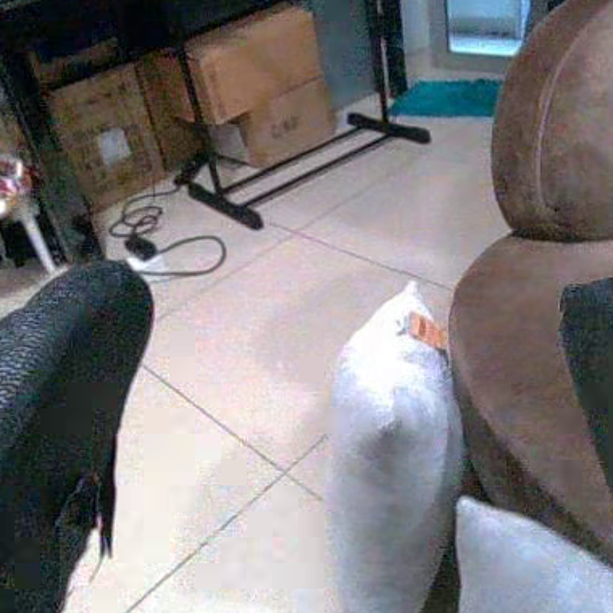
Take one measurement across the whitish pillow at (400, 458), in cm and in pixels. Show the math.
Actual span ≈ 13.9 cm
Edge pixels: (333, 455), (462, 461)
Span in pixels = √((462 - 333)² + (461 - 455)²) = 129 px
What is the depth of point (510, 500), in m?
0.645
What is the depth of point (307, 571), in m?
0.917
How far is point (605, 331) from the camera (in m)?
0.089
